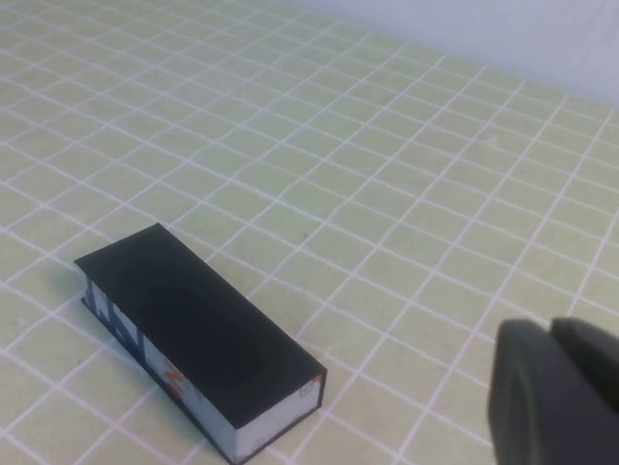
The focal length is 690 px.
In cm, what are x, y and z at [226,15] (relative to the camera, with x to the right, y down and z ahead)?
(-11.1, -28.9, 92.7)

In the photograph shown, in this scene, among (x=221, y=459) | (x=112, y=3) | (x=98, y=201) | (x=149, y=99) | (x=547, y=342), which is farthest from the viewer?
(x=112, y=3)

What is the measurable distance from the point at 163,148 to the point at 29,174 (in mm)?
123

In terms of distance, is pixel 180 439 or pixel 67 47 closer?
pixel 180 439

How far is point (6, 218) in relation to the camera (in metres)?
0.558

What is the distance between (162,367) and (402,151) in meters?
0.366

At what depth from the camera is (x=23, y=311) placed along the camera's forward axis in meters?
0.468

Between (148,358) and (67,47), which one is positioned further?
(67,47)

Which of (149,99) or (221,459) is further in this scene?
(149,99)

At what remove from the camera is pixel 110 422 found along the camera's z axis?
39.7 cm

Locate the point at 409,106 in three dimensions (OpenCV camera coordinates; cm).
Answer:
(10.8, -13.5, 75.2)

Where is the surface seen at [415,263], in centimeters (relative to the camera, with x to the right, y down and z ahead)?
(8.3, 2.5, 54.6)

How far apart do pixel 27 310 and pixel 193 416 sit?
153mm

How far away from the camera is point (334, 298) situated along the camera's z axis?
0.506 metres

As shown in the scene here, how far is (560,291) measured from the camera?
533 millimetres

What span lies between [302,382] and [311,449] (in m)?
0.043

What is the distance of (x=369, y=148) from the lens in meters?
0.681

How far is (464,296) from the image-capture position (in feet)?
1.700

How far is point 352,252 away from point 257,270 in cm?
8.0

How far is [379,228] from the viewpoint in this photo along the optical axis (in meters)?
0.580

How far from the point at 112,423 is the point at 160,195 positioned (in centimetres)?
24.6

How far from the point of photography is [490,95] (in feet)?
2.573

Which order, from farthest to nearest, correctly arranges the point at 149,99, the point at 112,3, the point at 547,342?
1. the point at 112,3
2. the point at 149,99
3. the point at 547,342
